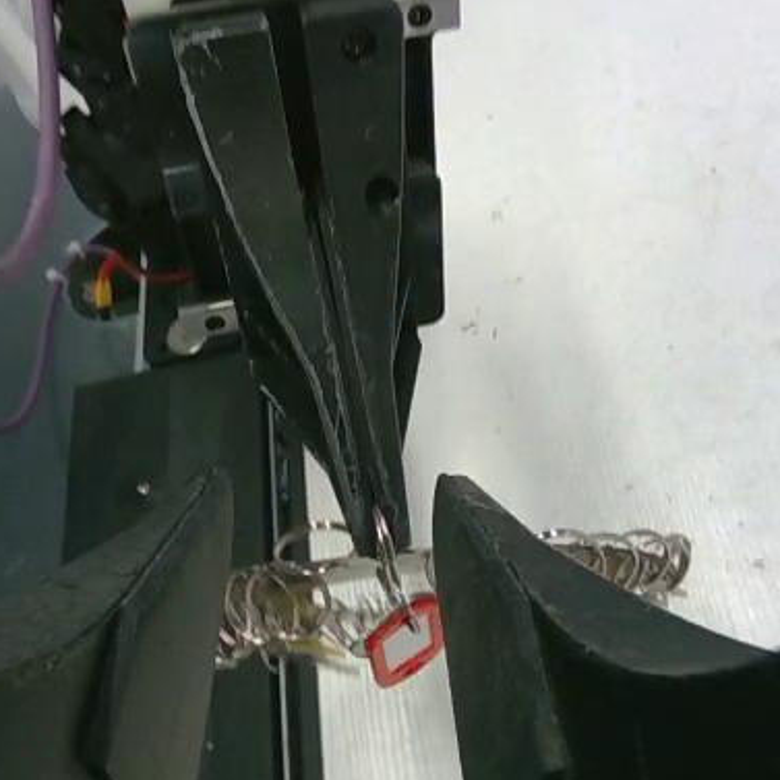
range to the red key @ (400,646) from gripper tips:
0.085 m.
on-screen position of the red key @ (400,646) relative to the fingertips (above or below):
Below.
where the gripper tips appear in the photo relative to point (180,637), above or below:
Above.
